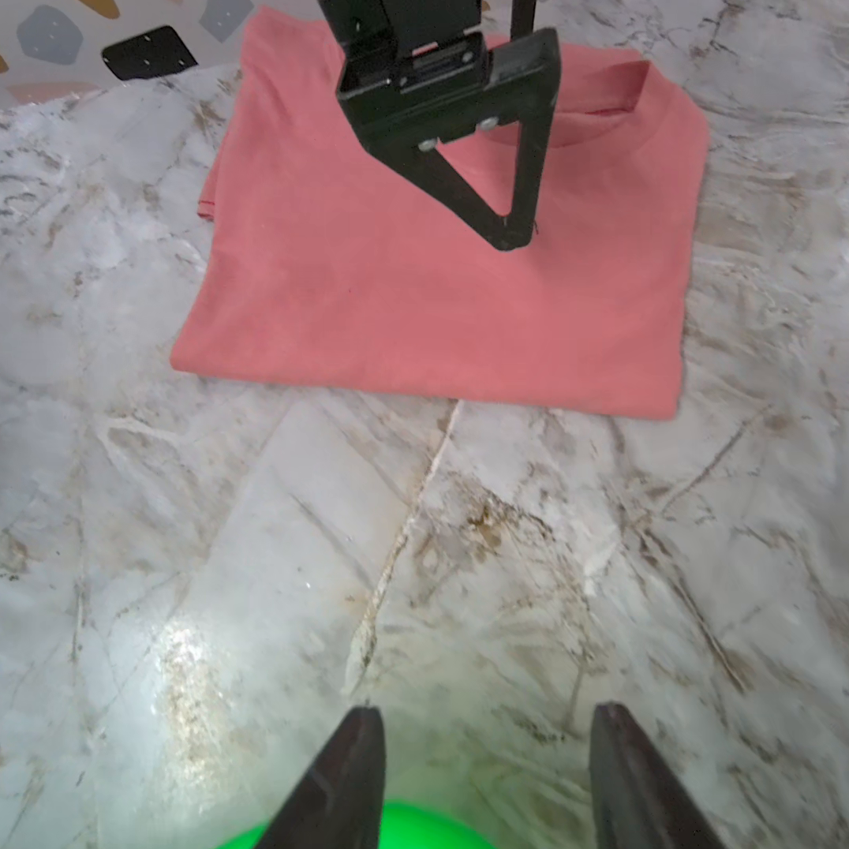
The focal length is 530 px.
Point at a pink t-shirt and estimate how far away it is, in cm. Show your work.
Location: (356, 289)
Edges: (203, 188), (691, 245)
Size in pixels = sqrt((691 - 203)^2 + (245 - 188)^2) = 491 px
True size: about 28.7 cm
Distance from the camera = focal length * true size / size in pixels = 530 * 28.7 / 491 = 31.0 cm
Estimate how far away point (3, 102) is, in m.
0.378
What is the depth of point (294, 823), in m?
0.066
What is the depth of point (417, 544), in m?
0.254
